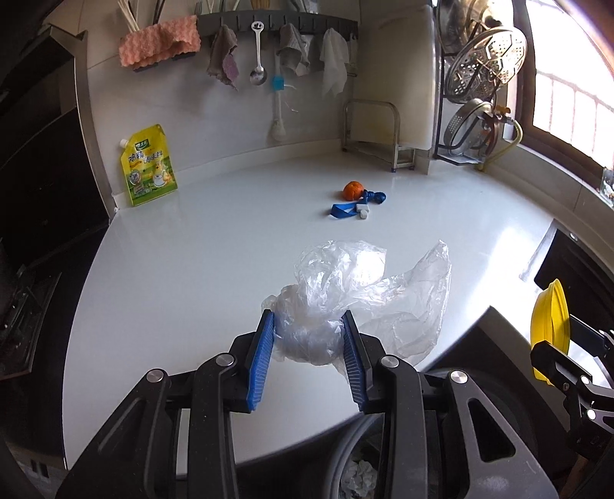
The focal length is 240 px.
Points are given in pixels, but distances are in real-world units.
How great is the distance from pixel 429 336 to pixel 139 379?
0.763 feet

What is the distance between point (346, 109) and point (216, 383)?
2.301 feet

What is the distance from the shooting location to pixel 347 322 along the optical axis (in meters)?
0.101

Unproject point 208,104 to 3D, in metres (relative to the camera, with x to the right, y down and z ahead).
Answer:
(-0.237, -0.367, 0.442)

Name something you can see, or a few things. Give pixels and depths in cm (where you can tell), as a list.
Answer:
- crumpled clear plastic bag (357, 292)
- white table (192, 246): 30.9 cm
- yellow-green spouted seasoning pouch (150, 165): 43.8 cm
- small orange fruit (353, 190): 38.4 cm

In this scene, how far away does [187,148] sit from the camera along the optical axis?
48.1 centimetres

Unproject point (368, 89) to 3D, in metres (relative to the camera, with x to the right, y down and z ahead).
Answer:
(0.161, -0.440, 0.490)

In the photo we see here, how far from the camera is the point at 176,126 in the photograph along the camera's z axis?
0.436 meters

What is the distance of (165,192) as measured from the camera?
479 millimetres

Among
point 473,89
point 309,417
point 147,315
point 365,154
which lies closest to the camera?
point 309,417

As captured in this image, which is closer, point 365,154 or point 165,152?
point 165,152

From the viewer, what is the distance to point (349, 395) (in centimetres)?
15.3

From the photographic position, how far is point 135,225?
0.378 m

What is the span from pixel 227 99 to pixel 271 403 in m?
0.603

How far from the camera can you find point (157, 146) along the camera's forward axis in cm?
43.0

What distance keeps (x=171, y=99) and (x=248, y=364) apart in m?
0.595

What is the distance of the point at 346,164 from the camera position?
0.552 m

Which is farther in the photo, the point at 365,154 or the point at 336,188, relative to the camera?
the point at 365,154
